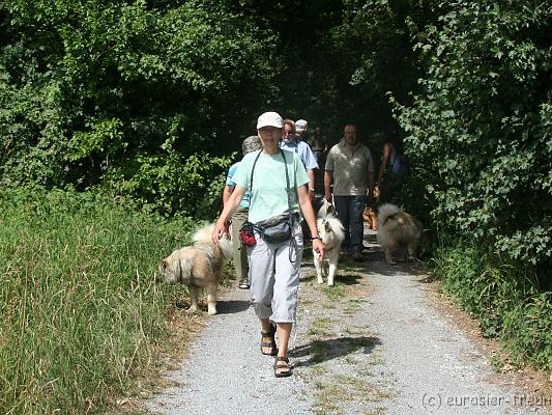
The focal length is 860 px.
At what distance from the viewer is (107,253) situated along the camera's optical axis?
9.38m

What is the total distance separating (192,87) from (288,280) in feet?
22.4

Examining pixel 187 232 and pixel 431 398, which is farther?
pixel 187 232

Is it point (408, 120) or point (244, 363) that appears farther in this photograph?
point (408, 120)

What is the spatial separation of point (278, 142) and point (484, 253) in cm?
301

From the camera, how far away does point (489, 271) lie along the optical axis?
8980mm

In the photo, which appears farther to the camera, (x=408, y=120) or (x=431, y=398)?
(x=408, y=120)

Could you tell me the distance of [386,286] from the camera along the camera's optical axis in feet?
38.0

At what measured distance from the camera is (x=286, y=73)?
2103cm

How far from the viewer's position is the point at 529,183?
7995mm

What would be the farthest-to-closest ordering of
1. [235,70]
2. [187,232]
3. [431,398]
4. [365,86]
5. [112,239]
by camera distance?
[365,86] → [235,70] → [187,232] → [112,239] → [431,398]

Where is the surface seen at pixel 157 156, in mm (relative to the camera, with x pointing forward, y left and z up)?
(13478, 1849, 803)

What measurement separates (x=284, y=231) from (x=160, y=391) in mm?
1682

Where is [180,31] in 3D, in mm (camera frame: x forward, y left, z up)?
(13123, 1453, 2678)

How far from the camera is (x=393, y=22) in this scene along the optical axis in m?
17.2

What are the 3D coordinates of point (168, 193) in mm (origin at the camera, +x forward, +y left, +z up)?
(13524, 1693, 220)

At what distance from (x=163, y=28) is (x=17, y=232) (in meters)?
4.97

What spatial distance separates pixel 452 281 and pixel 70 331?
214 inches

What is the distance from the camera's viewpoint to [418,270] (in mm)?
12973

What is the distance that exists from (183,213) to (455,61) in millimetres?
6073

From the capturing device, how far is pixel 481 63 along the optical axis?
8.16 metres

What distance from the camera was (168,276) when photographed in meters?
9.43

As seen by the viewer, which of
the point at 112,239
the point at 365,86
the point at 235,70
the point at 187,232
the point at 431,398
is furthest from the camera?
the point at 365,86
